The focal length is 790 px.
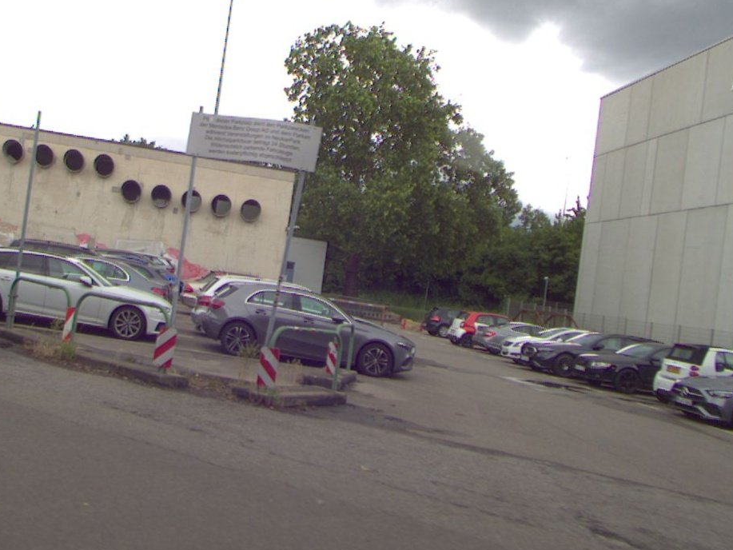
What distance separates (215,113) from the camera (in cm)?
1037

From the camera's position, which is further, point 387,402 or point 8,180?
point 8,180

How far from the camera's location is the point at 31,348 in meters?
11.0

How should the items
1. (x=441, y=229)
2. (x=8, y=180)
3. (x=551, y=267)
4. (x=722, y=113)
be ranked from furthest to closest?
(x=551, y=267) → (x=441, y=229) → (x=722, y=113) → (x=8, y=180)

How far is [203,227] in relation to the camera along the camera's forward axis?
38808mm

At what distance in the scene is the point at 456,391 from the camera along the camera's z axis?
1552 cm

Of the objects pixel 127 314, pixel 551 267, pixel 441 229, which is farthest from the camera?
pixel 551 267

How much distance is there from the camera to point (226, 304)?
1530cm

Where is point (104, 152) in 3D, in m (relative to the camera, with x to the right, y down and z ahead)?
(-13.03, -5.87, 37.64)

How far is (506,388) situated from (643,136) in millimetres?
36054

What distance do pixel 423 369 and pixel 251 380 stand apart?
24.8 ft

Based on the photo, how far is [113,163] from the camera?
3757 cm

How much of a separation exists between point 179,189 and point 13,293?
88.7 ft

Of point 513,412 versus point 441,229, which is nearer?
point 513,412

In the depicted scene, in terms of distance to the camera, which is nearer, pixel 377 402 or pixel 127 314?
pixel 377 402

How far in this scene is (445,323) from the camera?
39.3 m

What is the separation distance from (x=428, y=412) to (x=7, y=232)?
3084 centimetres

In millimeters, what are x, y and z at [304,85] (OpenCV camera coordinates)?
(-4157, -12231, 52428)

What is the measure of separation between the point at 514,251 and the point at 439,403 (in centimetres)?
6125

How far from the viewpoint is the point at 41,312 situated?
47.4 ft

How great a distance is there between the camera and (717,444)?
1457cm

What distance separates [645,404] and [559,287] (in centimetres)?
5387

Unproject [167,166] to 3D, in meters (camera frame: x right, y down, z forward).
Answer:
(-9.96, -5.22, 38.36)
